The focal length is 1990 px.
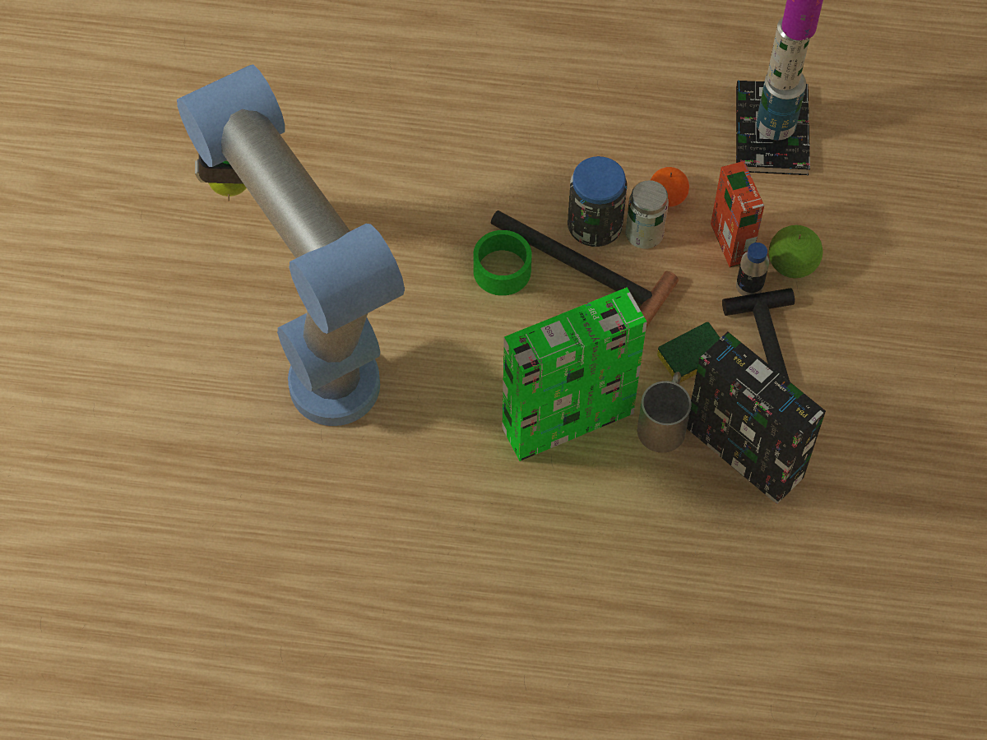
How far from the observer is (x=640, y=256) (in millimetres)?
3181

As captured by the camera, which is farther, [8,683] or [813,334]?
[813,334]

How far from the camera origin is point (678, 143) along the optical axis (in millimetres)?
3285

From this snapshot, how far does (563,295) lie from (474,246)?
0.526 feet

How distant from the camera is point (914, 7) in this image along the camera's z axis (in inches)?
134.71

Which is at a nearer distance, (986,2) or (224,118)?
(224,118)

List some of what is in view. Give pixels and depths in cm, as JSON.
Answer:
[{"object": "sponge", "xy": [688, 350], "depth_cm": 307.1}, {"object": "mug", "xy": [664, 415], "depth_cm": 304.2}]

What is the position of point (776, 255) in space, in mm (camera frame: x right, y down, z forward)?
(443, -179, 3117)

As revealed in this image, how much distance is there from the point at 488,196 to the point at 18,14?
0.88 meters

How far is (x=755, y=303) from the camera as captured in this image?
10.215 ft

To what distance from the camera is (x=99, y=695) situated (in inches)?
111.45

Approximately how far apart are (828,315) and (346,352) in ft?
2.58

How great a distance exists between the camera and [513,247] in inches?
124.81

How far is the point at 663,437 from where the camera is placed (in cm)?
297.2

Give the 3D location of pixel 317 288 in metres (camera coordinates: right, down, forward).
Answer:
(-0.227, -0.105, 2.563)

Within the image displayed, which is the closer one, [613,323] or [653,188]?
[613,323]

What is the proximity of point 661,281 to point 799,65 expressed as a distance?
0.40 m

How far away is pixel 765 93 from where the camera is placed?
3186 millimetres
